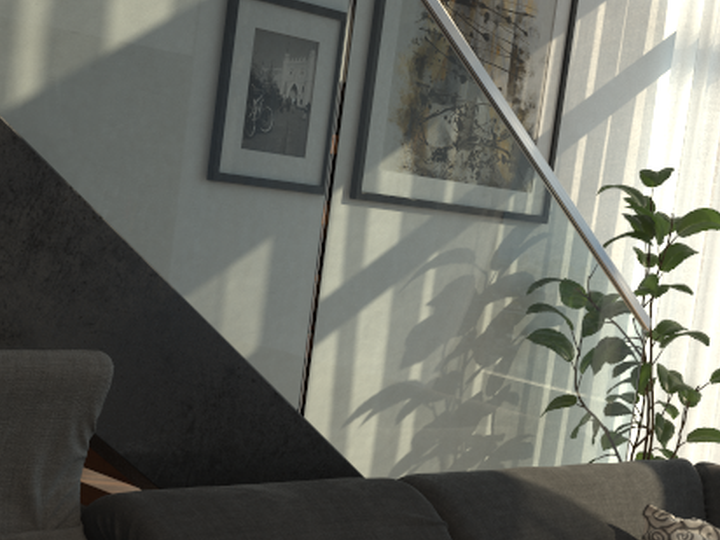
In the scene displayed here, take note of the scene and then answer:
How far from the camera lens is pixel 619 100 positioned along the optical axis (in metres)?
5.28

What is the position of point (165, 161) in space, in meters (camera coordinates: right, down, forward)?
(-0.32, -0.18, 2.61)

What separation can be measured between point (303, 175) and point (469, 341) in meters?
0.58

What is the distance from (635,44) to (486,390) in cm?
239

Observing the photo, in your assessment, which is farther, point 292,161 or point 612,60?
point 612,60

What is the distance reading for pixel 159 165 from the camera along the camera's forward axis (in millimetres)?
2608

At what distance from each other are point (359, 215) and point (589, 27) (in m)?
2.42

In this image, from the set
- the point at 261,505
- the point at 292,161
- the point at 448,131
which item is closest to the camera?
the point at 261,505

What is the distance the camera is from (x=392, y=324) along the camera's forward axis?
302cm

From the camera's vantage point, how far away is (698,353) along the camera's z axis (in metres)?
5.16

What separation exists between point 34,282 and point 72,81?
317 millimetres

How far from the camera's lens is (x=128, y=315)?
100 inches

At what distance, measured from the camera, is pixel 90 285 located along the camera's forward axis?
98.1 inches

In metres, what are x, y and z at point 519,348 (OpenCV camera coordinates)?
(0.34, 0.17, 3.30)

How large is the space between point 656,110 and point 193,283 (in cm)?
310

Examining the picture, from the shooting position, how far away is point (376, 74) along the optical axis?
9.55 ft

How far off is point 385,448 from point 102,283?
783 mm

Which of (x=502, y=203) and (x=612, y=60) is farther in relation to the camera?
(x=612, y=60)

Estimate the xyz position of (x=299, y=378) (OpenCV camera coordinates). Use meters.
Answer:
(-0.11, 0.20, 2.88)

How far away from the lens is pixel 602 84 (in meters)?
5.20

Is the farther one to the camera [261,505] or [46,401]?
[261,505]

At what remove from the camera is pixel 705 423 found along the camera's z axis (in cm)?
513

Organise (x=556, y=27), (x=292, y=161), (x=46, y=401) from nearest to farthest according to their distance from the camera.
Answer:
(x=46, y=401) → (x=292, y=161) → (x=556, y=27)
